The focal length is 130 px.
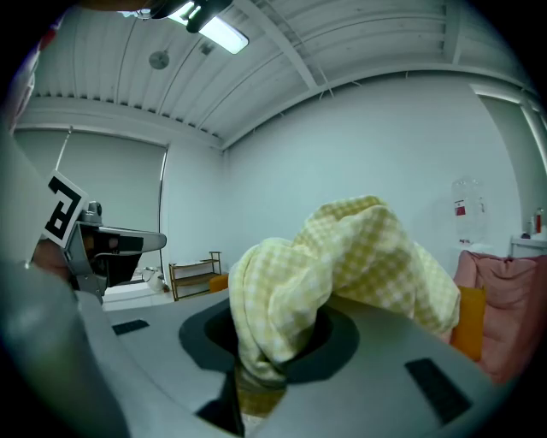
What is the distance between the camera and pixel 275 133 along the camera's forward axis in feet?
5.034

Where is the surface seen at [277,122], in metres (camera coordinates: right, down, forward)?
(0.047, -1.309, 1.523)

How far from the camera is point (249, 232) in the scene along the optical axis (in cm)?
176.4

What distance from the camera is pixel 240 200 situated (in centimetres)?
187.5

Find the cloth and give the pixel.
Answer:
[342, 257]

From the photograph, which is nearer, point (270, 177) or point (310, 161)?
point (310, 161)

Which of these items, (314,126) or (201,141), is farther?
(201,141)

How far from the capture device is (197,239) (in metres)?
1.732

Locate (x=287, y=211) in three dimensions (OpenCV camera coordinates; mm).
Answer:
(152, -77, 1417)

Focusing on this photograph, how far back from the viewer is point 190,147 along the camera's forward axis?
167.5 cm

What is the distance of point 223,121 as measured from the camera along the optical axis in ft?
5.331

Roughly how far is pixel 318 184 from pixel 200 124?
197.9cm

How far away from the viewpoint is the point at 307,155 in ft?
4.203

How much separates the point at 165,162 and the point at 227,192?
3.514ft

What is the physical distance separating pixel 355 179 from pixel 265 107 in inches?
59.87

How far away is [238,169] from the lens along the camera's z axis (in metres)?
1.930

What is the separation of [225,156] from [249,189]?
0.964 metres

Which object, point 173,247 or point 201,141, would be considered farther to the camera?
point 201,141
